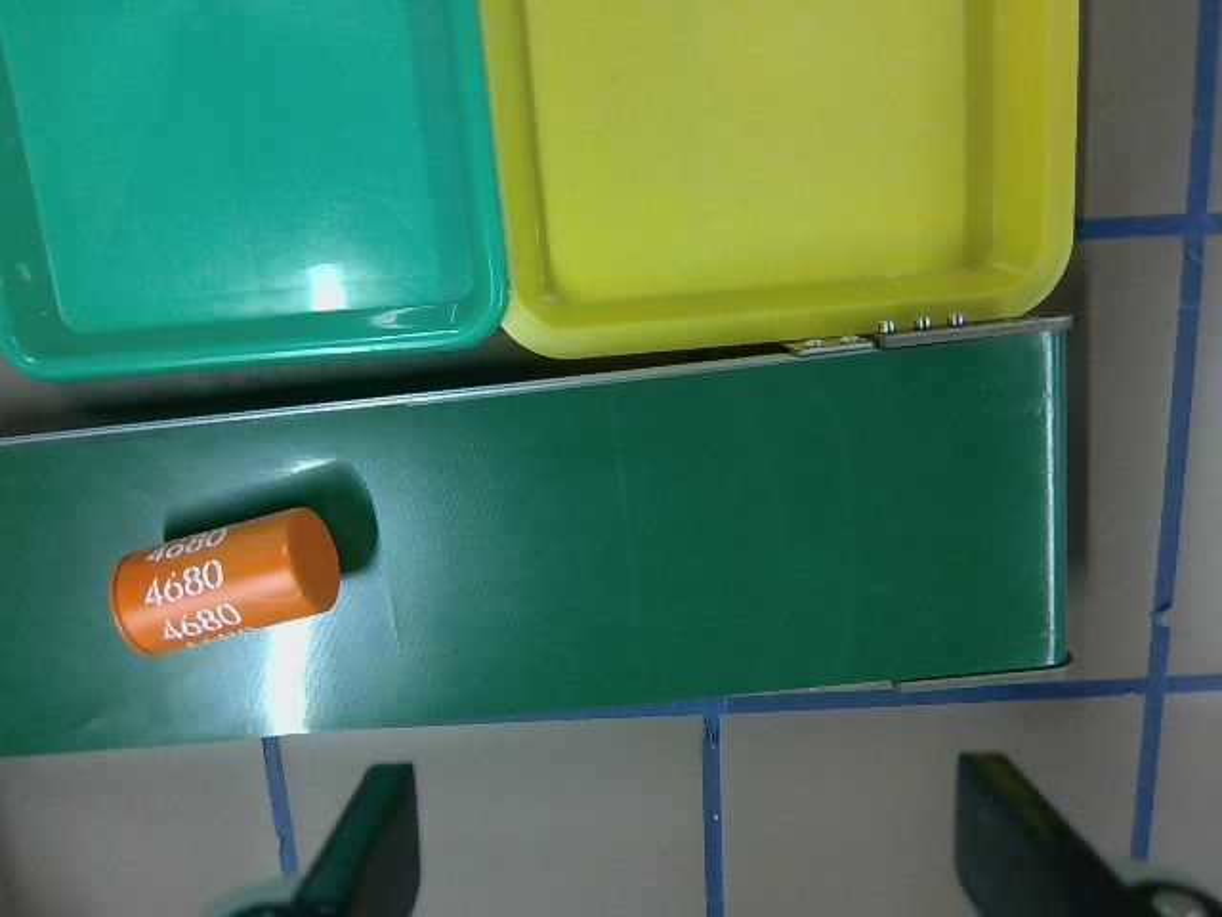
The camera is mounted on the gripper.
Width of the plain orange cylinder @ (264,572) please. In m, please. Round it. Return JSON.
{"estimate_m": 0.04}
